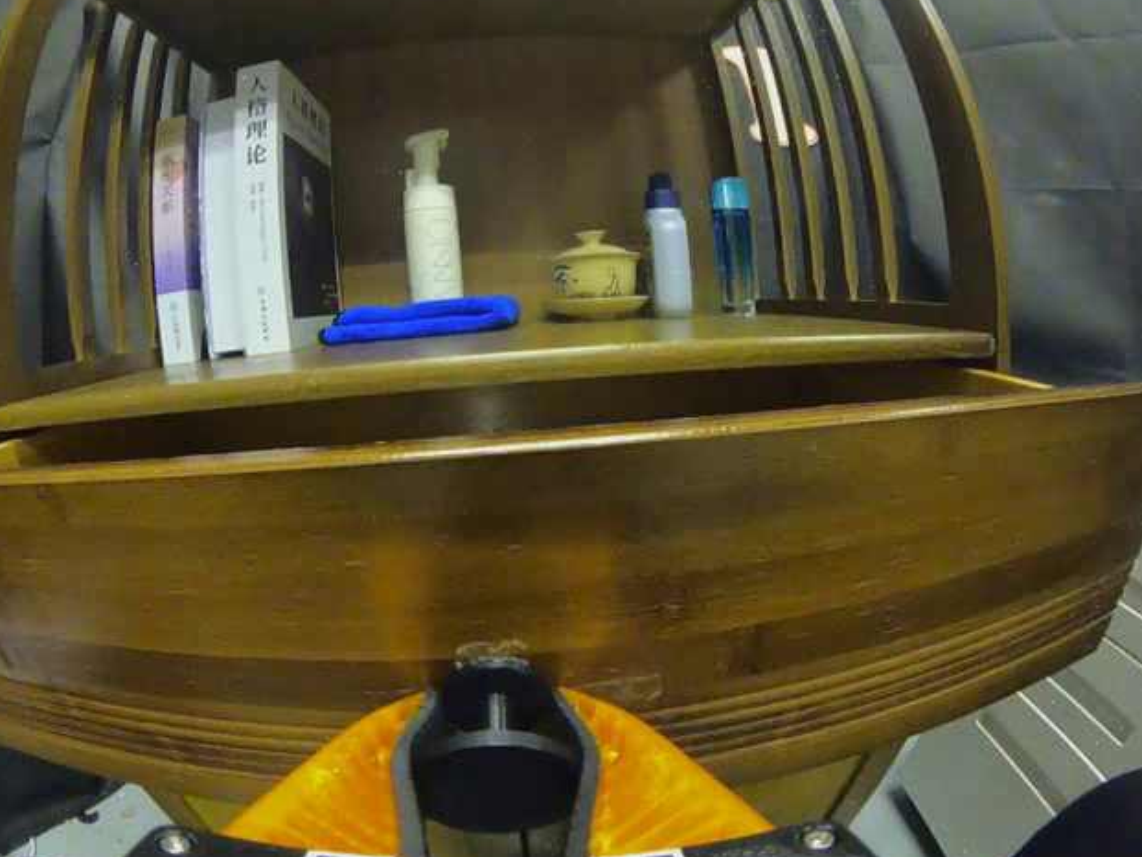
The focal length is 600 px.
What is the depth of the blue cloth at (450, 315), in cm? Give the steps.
Physical span ~ 14.4 cm
Edges: (327, 328), (519, 309)
Span in pixels = sqrt((519 - 327)**2 + (328 - 309)**2) = 193 px
Distance = focal length * physical span / span in pixels = 600 * 14.4 / 193 = 44.8 cm
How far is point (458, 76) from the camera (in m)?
0.50
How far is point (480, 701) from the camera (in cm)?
12.9
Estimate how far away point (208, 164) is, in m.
0.38
